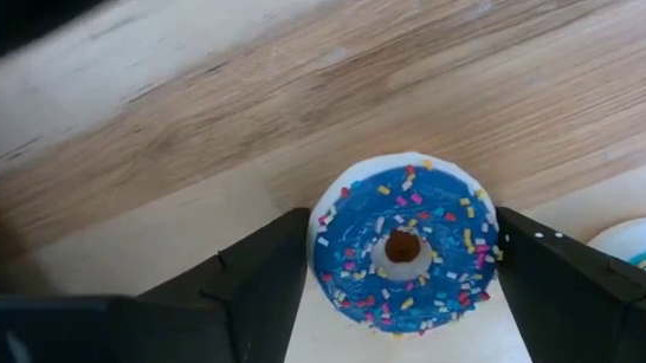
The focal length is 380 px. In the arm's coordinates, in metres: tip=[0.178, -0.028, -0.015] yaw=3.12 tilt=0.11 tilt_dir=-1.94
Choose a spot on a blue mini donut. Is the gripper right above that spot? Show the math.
Blue mini donut: at (404, 246)
Where the gripper would land: (404, 228)
Offset right in the image ~ -0.001 m
Offset up in the image ~ -0.001 m
Image right, in the arm's axes = (cos(yaw), sin(yaw)) = (cos(3.12), sin(3.12)) = (-1.000, 0.022)
Image up, in the arm's axes = (-sin(yaw), cos(yaw)) = (-0.022, -1.000)
Move = offset right * image right + offset up * image up = -0.001 * (-1.000, 0.022) + (-0.001) * (-0.022, -1.000) = (0.001, 0.001) m
Goal = tip + move = (0.178, -0.028) + (0.001, 0.001) = (0.179, -0.027) m
Length of the move = sqrt(0.001**2 + 0.001**2) = 0.001 m
Lined up (within 0.02 m)? 0.001 < 0.02, so yes
